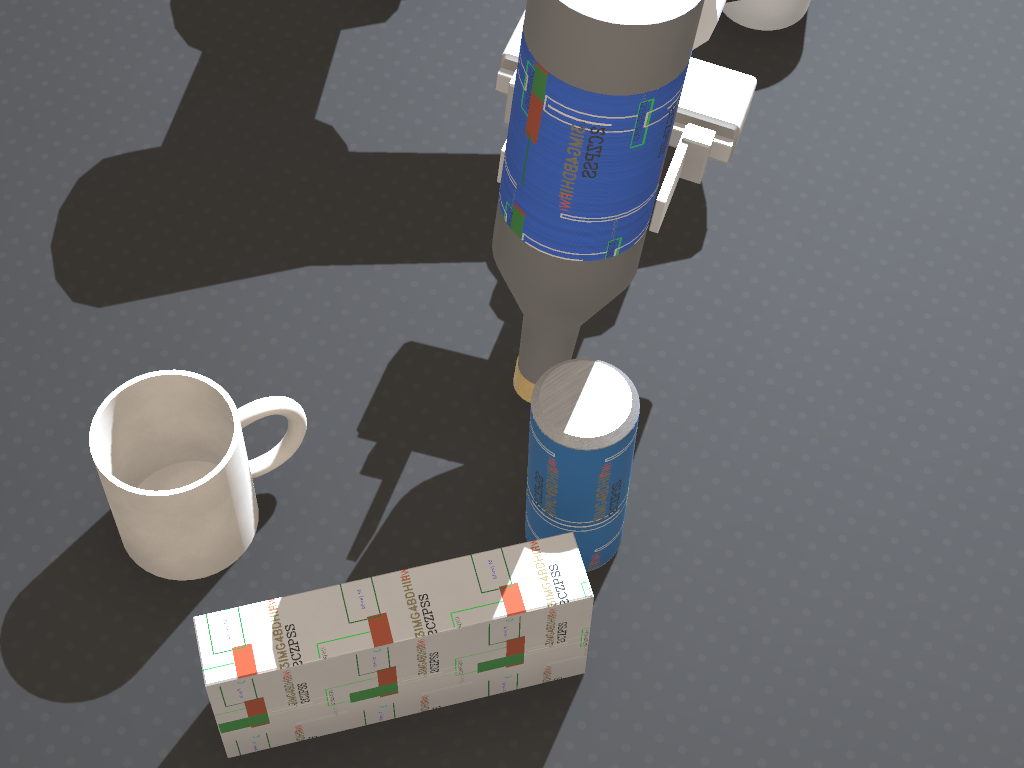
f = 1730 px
Depth to the box near 396,643, please. Report lengths in inches. Format: JSON
=> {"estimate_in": 32.0}
whether the can near 581,456 is farther from the viewer than the mug near 177,451
Format: JSON
=> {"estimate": false}
Depth of the bottle near 584,160 from the viewer in inches? Format: JSON
=> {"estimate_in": 30.7}
I want to know how far point 678,130 is from the camera. Report lengths in inches. Format: JSON
=> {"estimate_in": 35.0}
Distance of point 53,360 from the lens in inches? Format: JSON
=> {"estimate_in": 39.6}
Quick one: point 168,166 or point 589,446, which is farther out from the camera? Format: JSON
=> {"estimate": "point 168,166"}
the depth at point 547,24 in inches? Format: JSON
=> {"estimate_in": 28.9}
